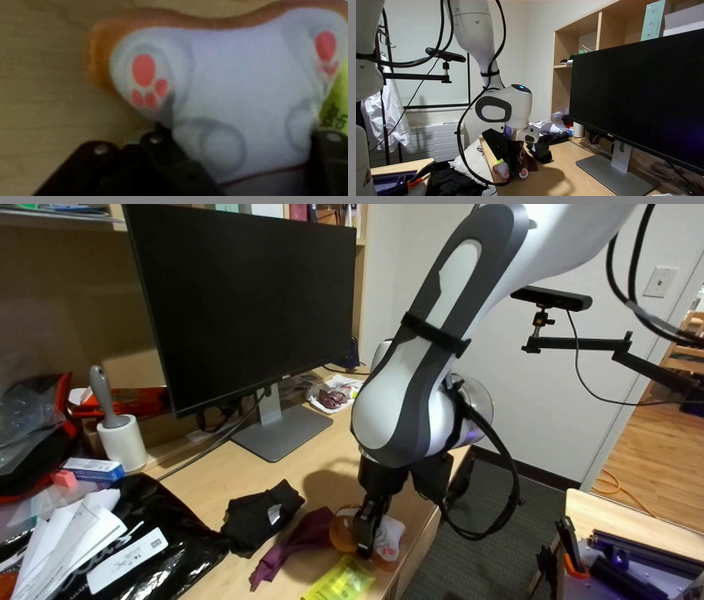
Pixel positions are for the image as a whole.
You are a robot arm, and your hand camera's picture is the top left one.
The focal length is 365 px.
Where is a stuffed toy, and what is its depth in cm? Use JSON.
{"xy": [237, 74], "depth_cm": 12.8}
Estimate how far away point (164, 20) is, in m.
0.130
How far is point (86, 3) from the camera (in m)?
0.147
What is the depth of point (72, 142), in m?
0.166
